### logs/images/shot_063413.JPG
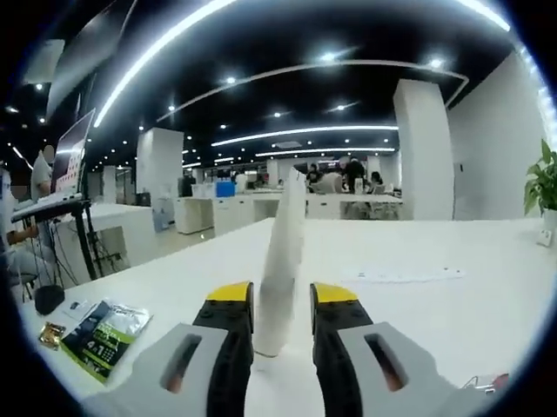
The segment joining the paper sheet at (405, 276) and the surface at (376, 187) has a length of 10 feet.
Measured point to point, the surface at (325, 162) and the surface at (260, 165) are 5 feet apart.
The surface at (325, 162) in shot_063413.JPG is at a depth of 14 feet.
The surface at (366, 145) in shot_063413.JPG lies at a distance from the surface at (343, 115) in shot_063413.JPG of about 4 feet.
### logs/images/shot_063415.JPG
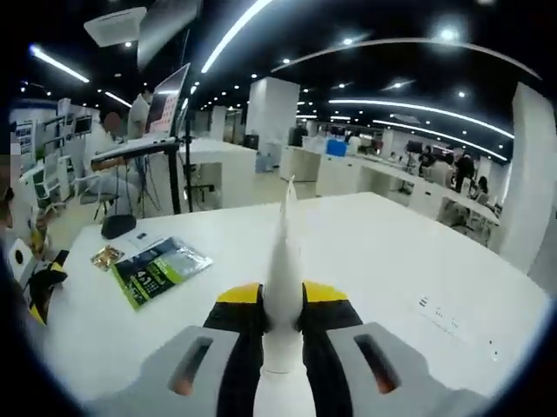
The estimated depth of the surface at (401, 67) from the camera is 7 feet.
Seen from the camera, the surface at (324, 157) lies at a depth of 9 feet.
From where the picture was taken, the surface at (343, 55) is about 8 feet away.
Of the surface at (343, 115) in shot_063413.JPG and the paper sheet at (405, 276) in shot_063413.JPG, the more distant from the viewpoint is the surface at (343, 115) in shot_063413.JPG.
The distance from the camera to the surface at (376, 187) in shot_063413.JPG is 10 feet.
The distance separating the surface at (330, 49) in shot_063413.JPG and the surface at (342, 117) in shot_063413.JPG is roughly 7 feet.
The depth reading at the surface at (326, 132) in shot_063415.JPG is 15 feet.
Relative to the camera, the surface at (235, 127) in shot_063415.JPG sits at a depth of 16 feet.
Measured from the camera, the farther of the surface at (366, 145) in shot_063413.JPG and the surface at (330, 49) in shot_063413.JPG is the surface at (366, 145) in shot_063413.JPG.
